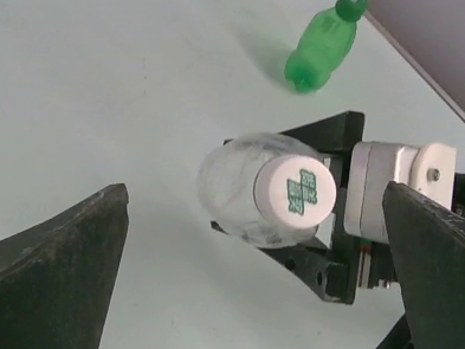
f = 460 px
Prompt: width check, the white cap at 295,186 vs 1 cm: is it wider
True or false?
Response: true

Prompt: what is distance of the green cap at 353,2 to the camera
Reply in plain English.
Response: Depth: 49.5 cm.

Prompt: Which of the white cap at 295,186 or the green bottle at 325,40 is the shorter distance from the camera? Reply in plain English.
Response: The white cap, I think.

